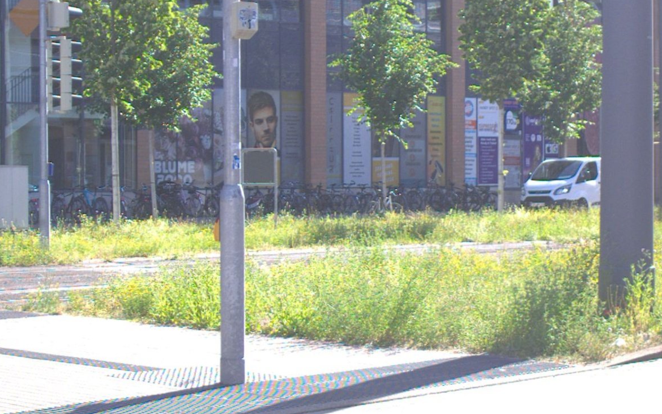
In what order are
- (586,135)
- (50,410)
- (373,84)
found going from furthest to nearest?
1. (586,135)
2. (373,84)
3. (50,410)

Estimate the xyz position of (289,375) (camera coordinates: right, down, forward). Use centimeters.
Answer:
(-28, 113, 1308)

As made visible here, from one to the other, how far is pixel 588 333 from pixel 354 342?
1.93 meters

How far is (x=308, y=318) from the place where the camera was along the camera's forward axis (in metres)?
15.9

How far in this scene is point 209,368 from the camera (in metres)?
13.4

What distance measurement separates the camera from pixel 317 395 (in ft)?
39.8

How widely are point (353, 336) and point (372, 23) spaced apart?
43.7m

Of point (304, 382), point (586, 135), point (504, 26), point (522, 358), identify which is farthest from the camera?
point (586, 135)

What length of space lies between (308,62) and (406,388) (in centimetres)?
5667

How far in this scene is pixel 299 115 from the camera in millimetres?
68710

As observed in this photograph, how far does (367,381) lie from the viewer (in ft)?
42.1

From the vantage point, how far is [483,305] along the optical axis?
1538cm

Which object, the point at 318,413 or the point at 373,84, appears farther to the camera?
the point at 373,84

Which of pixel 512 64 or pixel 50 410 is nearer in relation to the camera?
pixel 50 410

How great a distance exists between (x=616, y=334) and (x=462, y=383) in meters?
2.49

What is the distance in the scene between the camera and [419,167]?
240 ft

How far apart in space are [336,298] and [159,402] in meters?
4.05

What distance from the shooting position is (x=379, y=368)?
533 inches

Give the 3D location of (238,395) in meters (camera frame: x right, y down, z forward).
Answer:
(-0.57, 1.15, 12.00)

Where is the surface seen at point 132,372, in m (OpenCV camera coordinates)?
(-1.33, 1.10, 13.01)

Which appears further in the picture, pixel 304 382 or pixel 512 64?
pixel 512 64

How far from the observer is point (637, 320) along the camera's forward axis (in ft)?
50.5

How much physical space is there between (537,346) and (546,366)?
0.87m
